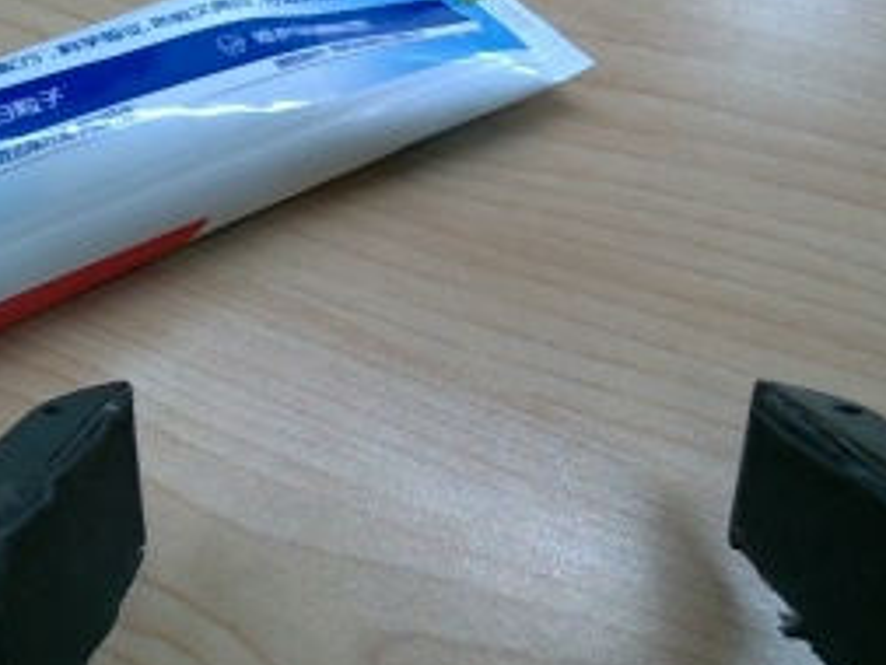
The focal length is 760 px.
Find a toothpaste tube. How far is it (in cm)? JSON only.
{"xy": [64, 152], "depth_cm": 11.4}
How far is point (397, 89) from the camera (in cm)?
13.2
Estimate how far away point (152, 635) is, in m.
0.108
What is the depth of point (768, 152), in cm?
14.3
